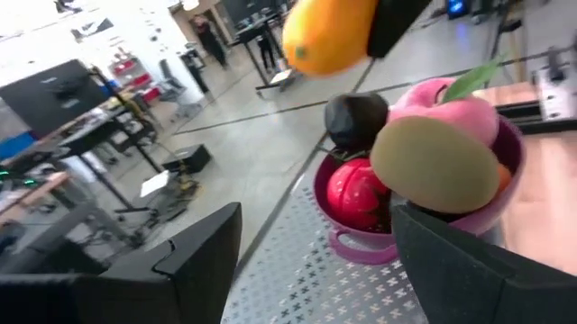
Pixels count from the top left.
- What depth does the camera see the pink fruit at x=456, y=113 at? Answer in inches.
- That's 7.6 inches.
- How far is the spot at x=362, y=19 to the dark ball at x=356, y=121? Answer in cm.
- Somewhere around 10.2 centimetres.
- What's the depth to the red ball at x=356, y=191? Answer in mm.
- That's 216 millimetres.
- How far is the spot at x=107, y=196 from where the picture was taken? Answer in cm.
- Looks like 341.7 centimetres.
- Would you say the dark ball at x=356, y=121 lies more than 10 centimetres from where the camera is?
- yes
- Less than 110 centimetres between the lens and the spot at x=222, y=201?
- no
